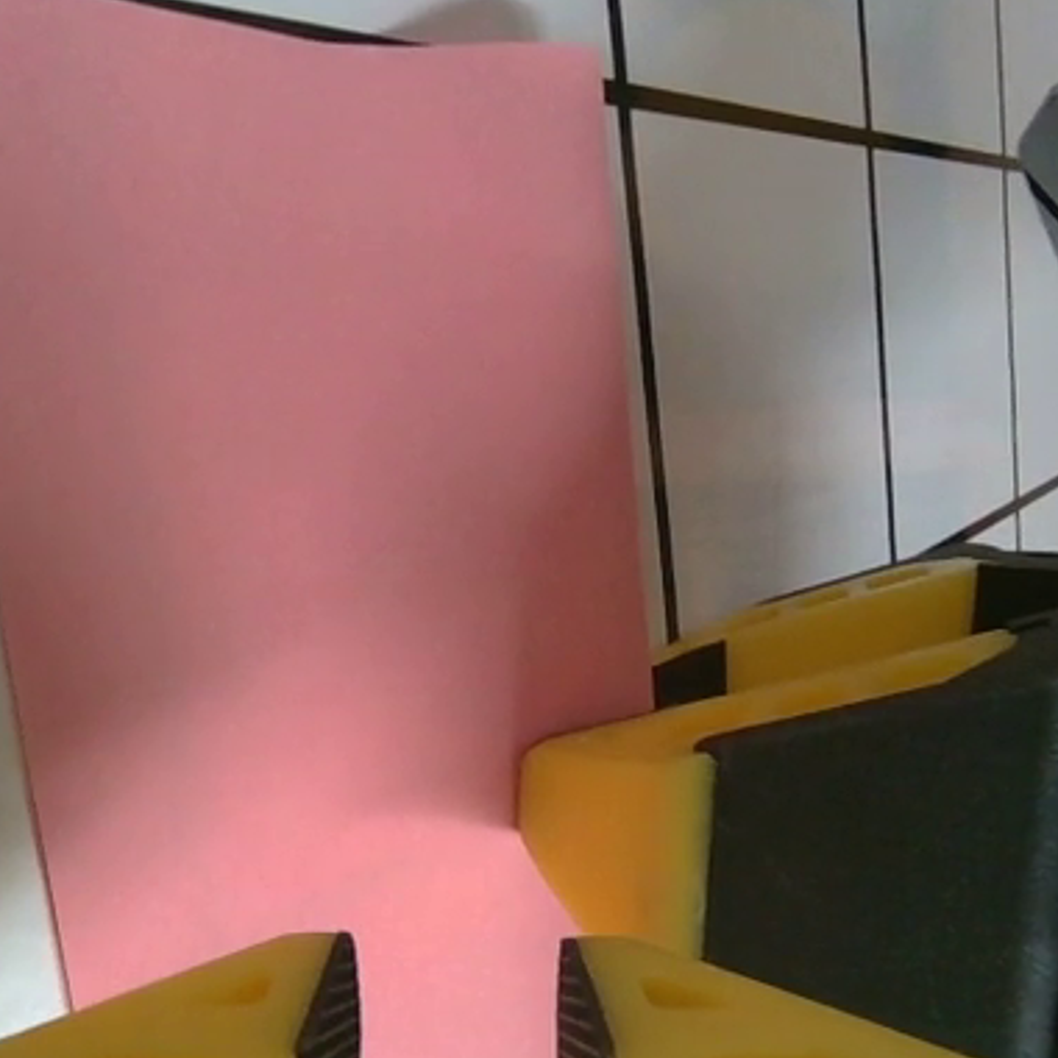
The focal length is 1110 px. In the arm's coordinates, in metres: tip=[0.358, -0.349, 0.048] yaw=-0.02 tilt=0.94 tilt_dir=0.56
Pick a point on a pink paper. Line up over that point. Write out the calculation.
Pink paper: pixel (285, 290)
Spot straight below the gripper: (191, 898)
Gap right in the picture ≈ 0.012 m
Gap up in the picture ≈ 0.067 m
Picture right, in the arm's axes = (cos(yaw), sin(yaw)) = (cos(-0.02), sin(-0.02)) = (1.000, -0.020)
Picture up, in the arm's axes = (-sin(yaw), cos(yaw)) = (0.020, 1.000)
Move = gap right × picture right + gap up × picture up = 0.012 × (1.000, -0.020) + 0.067 × (0.020, 1.000) = (0.013, 0.067) m
Goal = tip + move = (0.358, -0.349) + (0.013, 0.067) = (0.371, -0.282) m
Distance to move = √(0.013² + 0.067²) = 0.068 m
Lined up before the move (within 0.02 m)? 0.068 ≥ 0.02, so no
